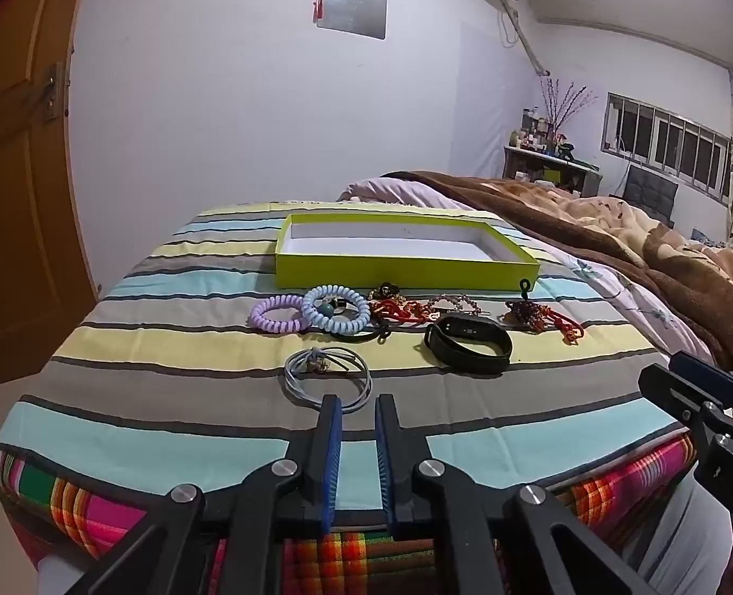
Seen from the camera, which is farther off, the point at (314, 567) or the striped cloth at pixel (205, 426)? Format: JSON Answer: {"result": "striped cloth at pixel (205, 426)"}
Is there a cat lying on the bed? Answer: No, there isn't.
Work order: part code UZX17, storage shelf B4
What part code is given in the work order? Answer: UZX17
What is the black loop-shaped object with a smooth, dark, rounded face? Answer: It looks like a black fitness band or smart wristband.
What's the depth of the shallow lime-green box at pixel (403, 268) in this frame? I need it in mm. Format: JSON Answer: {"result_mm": 309}
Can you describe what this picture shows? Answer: A black two-fingered gripper points toward a striped cloth holding coiled hair ties, a cord loop, a black wristband, some red and dark trinkets and an open shallow box, with a rumpled blanket and a wooden door in the room behind.
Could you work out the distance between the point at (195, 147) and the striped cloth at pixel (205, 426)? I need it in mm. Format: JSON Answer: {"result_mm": 1320}
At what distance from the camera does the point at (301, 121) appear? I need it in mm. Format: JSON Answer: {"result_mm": 1327}
